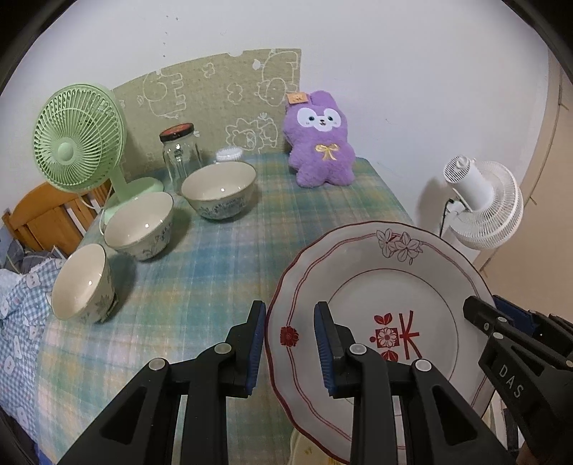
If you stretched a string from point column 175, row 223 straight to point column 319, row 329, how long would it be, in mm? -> around 349 millimeters
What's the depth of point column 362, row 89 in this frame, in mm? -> around 396 millimeters
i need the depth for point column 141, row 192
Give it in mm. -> around 403 millimeters
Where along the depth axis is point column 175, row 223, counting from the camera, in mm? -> around 358 millimeters
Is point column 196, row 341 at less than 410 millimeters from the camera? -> yep
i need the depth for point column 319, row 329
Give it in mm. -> around 100 millimeters
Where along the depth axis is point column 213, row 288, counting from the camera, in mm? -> around 269 millimeters
